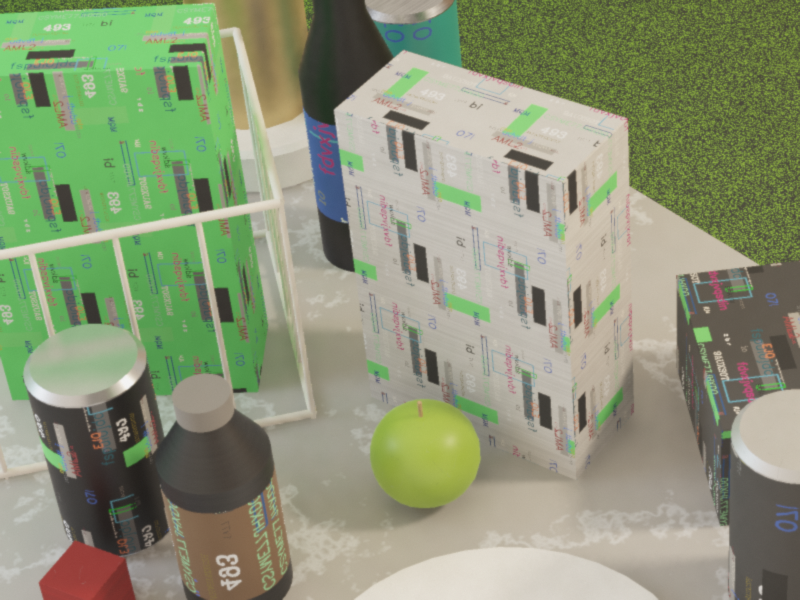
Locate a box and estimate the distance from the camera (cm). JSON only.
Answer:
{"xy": [121, 161], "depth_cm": 115.1}

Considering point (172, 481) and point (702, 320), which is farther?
point (702, 320)

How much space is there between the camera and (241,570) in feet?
3.587

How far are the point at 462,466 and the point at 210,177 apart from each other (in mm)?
212

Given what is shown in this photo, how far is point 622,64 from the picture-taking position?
9.381 ft

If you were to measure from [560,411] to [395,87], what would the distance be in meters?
0.200

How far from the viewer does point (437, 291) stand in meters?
1.150

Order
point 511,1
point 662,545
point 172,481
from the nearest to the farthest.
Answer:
point 172,481 < point 662,545 < point 511,1

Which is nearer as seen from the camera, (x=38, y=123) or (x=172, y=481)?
(x=172, y=481)

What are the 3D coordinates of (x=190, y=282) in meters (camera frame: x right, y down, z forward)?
(-0.121, -0.010, 1.204)

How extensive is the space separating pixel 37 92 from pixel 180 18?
89 millimetres

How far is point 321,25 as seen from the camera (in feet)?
4.070

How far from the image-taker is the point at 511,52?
2.907m

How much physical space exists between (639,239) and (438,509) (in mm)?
268

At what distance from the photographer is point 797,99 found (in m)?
2.758

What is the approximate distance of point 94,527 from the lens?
3.745 feet

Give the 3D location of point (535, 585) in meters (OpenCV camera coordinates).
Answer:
(0.072, 0.151, 1.103)

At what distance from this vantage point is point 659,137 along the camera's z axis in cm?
271.9
